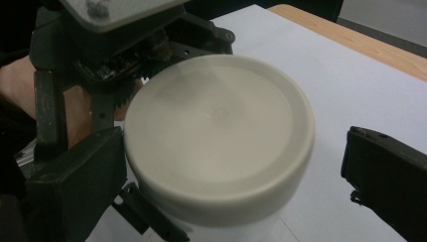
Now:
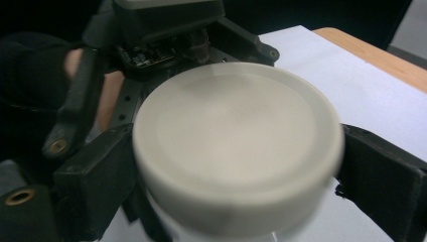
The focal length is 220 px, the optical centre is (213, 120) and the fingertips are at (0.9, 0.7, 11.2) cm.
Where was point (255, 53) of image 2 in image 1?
[212, 39]
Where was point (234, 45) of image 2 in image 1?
[190, 35]
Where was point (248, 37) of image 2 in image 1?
[203, 25]
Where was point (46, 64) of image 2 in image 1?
out of view
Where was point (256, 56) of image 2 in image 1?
[213, 42]
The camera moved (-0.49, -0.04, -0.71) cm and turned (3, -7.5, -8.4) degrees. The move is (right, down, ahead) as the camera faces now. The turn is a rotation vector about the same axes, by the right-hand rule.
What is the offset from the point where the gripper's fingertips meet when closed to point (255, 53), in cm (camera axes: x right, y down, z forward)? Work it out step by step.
In image 1: (212, 39)
Lens distortion: small
Without the rotation = (212, 39) rotated by (-3, 7.5, 8.4) degrees = (252, 54)
Parallax in x = 252 - 255 = -3 px, too small to triangulate
Estimated depth ~ 14.3 cm
Right of the camera = (x - centre x) * depth / focal length = (255 - 213) * 14.3 / 220 = 2.7 cm
Down from the camera = (y - centre y) * depth / focal length = (53 - 120) * 14.3 / 220 = -4.4 cm
Offset = (right, down, depth) - fingertips = (2.7, -4.4, 14.3) - (0.9, 0.7, 11.2) = (1.8, -5.1, 3.1) cm
Between the fingers? no
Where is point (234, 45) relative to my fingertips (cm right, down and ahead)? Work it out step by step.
In image 1: (190, 35)
Lens distortion: small
Without the rotation = (190, 35) rotated by (-3, 7.5, 8.4) degrees = (231, 48)
Parallax in x = 231 - 234 = -3 px, too small to triangulate
Estimated depth ~ 14.2 cm
Right of the camera = (x - centre x) * depth / focal length = (234 - 213) * 14.2 / 220 = 1.4 cm
Down from the camera = (y - centre y) * depth / focal length = (45 - 120) * 14.2 / 220 = -4.8 cm
Offset = (right, down, depth) - fingertips = (1.4, -4.8, 14.2) - (0.9, 0.7, 11.2) = (0.5, -5.5, 3.0) cm
Between the fingers? no
